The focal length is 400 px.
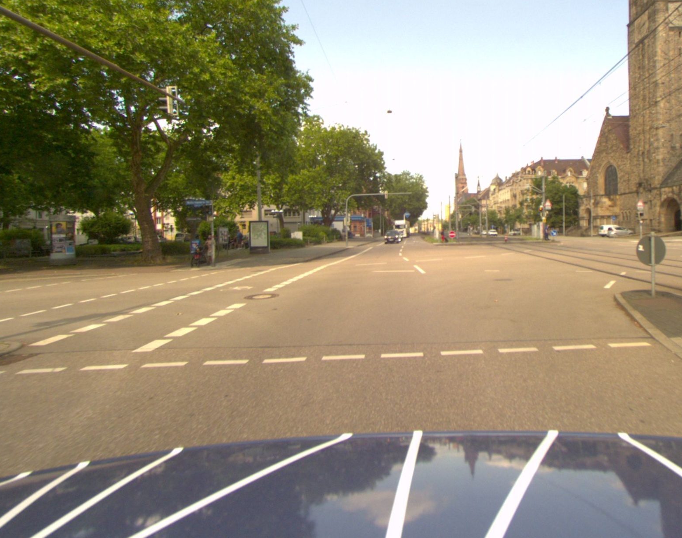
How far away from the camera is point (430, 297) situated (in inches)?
360

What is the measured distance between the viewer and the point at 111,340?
24.8ft

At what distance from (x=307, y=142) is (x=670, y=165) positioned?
52.1 metres

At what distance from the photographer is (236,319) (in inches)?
327

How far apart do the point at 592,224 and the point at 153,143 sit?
60139 mm

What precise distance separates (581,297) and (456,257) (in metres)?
13.0

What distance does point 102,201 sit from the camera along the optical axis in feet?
99.2

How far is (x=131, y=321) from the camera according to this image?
902 cm

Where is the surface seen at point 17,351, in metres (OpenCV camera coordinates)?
(-4.71, 1.19, 7.25)

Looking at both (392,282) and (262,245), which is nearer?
(392,282)

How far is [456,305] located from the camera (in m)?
8.10

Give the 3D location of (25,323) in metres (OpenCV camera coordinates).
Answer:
(-6.06, 1.01, 9.48)

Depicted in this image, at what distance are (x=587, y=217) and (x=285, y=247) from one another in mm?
54298

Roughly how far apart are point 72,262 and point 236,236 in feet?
59.1

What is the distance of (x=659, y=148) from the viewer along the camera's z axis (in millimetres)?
45940

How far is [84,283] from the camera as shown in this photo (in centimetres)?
1716

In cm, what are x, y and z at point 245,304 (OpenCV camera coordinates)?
(-207, 78, 998)

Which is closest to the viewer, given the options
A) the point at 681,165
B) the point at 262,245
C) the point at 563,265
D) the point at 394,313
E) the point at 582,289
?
the point at 394,313

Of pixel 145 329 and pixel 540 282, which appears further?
pixel 540 282

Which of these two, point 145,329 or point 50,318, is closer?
point 145,329

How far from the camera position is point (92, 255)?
32362 mm

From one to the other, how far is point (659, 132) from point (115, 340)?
63441mm

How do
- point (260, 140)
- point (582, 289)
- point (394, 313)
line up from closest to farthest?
point (394, 313) < point (582, 289) < point (260, 140)
